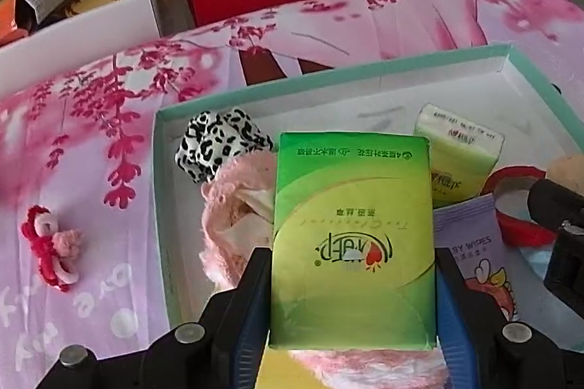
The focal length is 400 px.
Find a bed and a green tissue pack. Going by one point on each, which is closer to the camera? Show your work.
Bed: pixel (479, 22), depth ≈ 36.9 cm
Green tissue pack: pixel (353, 235), depth ≈ 10.5 cm
Depths: 10.5 < 36.9
Answer: green tissue pack
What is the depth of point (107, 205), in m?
0.23
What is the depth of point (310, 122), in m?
0.28
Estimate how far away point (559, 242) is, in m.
0.10
